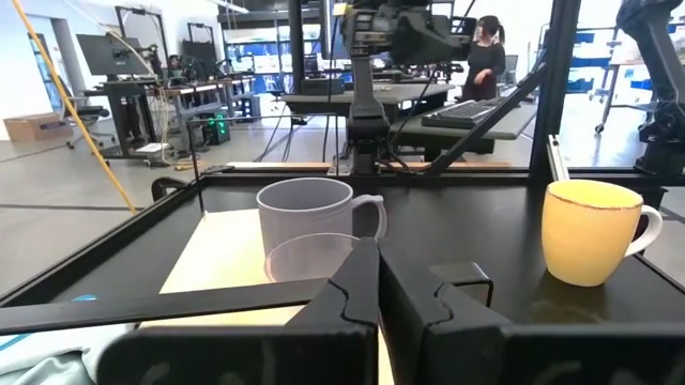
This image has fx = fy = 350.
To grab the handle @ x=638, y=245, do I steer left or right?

Right

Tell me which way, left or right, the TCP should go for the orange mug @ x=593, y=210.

Right

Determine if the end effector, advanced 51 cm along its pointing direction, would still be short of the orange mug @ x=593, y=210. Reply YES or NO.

NO

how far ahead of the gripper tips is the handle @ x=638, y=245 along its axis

Roughly 26 cm

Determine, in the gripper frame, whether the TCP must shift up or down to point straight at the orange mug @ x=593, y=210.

Down

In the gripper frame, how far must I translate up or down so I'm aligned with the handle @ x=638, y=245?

Down 13 cm

